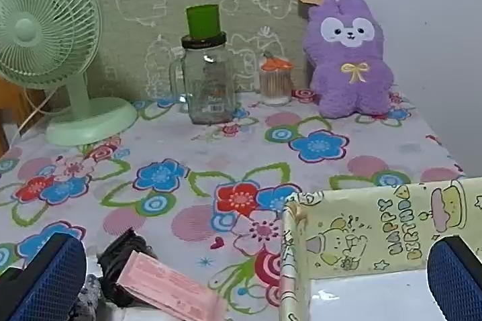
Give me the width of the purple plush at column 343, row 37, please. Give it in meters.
Around 0.12 m, I'd say.

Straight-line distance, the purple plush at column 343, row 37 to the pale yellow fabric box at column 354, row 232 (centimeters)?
approx 42 cm

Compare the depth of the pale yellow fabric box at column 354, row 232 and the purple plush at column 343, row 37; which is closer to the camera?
The pale yellow fabric box, I think.

